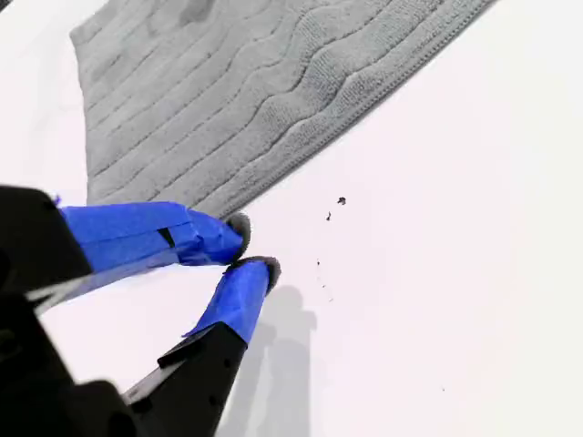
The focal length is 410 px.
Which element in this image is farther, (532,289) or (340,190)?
(340,190)

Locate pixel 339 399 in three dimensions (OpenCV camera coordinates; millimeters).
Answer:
(15, 61, 139)

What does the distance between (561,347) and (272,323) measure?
0.095 m

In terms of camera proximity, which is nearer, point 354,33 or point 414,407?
point 414,407

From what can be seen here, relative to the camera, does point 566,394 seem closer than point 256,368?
Yes

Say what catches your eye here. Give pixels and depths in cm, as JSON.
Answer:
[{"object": "towel", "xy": [237, 91], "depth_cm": 22.4}]

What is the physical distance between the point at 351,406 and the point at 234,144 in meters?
0.132

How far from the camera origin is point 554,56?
0.490 ft

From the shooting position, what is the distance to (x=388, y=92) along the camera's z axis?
0.180 m

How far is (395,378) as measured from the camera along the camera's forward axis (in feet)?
0.437

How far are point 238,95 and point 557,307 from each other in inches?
6.89

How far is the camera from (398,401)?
130 mm

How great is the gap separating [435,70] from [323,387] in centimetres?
13.3

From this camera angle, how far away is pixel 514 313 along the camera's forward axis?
124mm

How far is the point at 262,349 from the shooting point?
6.26 inches

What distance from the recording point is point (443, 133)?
0.523 ft

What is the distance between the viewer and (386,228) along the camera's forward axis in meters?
0.155

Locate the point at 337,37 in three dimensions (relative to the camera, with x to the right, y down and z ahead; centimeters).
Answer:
(2.1, -9.1, 20.8)
